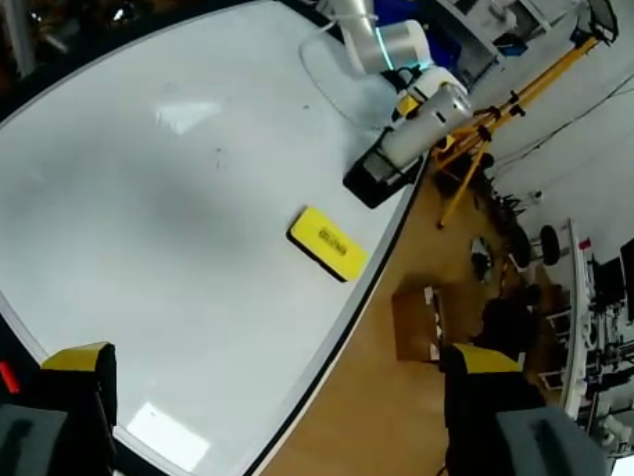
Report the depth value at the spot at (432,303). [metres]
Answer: 1.23
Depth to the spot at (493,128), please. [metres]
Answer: 1.54
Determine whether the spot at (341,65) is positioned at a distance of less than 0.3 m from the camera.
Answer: Nope.
